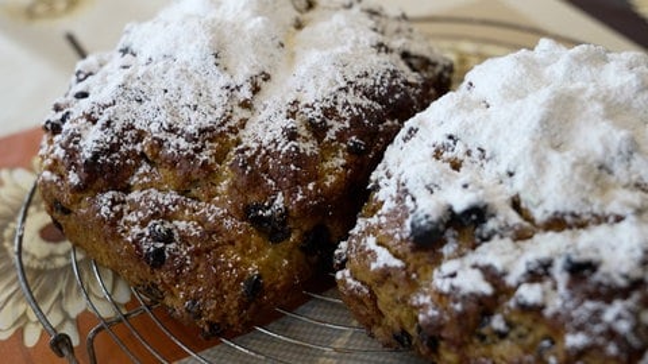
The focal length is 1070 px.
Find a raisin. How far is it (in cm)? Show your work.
Location: (269, 220)
Endpoints: (247, 205), (288, 236)
Size in the image = sqrt((288 - 247)^2 + (236 - 205)^2) = 51 px
Actual size ≈ 1.4 cm
Distance = focal length * actual size / size in the image = 1070 * 1.4 / 51 = 29.4 cm
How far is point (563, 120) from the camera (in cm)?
26.9
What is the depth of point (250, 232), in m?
0.295
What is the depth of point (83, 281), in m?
0.334
